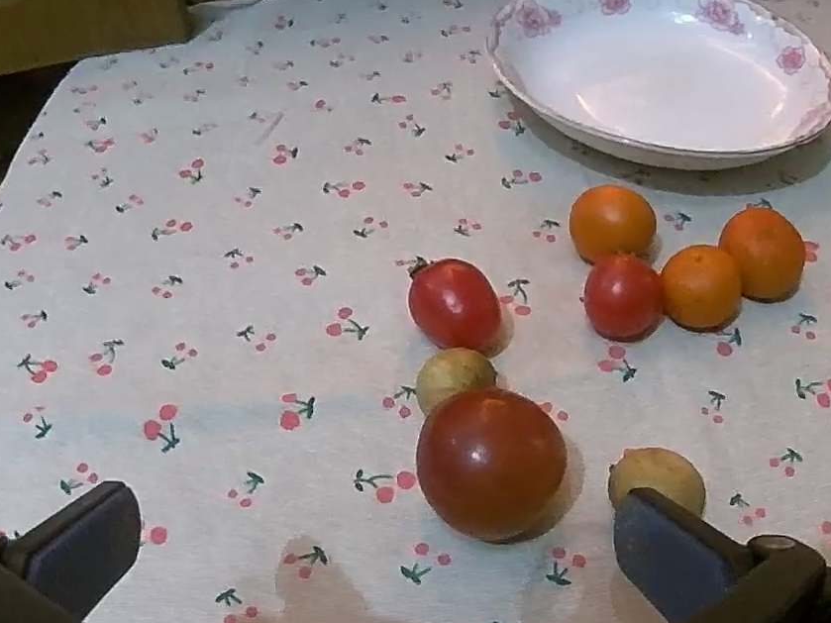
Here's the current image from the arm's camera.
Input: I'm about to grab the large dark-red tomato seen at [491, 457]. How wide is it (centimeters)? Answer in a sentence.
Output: The breadth of the large dark-red tomato seen at [491, 457] is about 4.1 centimeters.
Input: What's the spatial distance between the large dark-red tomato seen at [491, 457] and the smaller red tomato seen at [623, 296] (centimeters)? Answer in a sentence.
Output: Measured in 3D, the distance from the large dark-red tomato seen at [491, 457] to the smaller red tomato seen at [623, 296] is 9.1 centimeters.
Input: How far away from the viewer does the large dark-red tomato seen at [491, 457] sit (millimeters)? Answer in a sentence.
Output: In camera coordinates, the large dark-red tomato seen at [491, 457] has a depth of 189 millimeters.
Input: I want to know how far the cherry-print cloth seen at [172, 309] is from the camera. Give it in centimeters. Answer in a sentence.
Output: Seen from the camera, the cherry-print cloth seen at [172, 309] lies at a depth of 28.6 centimeters.
